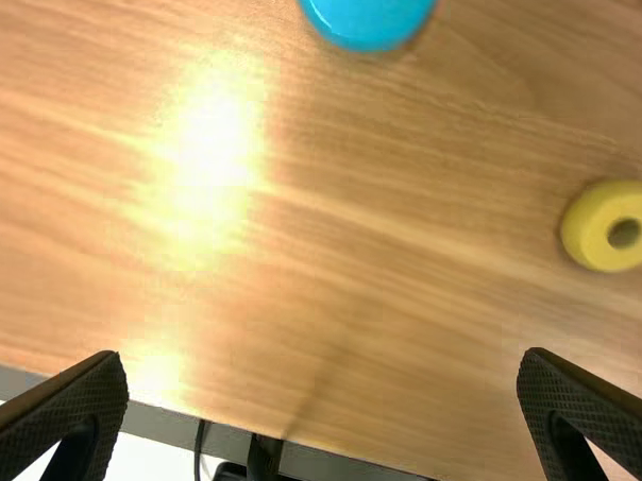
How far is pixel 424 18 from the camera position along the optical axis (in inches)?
7.43

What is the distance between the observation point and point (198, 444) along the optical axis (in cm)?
30.7

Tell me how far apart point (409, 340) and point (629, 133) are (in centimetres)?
16.4

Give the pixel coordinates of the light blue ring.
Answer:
[359, 21]

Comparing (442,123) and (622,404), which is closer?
(622,404)

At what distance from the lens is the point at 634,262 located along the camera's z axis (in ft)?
0.712

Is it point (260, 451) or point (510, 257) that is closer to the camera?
point (510, 257)

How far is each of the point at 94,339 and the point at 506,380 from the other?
0.270 metres

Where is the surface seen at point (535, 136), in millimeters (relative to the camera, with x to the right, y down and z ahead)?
(109, -53, 210)

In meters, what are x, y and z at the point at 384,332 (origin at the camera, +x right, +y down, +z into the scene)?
(0.039, 0.058, 0.260)

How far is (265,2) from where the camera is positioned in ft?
0.612

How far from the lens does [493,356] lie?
0.267 meters

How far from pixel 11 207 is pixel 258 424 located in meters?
0.207

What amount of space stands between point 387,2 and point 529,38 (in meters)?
0.074

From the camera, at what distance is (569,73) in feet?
0.649

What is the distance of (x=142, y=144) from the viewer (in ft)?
0.701

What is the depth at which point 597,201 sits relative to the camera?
207mm
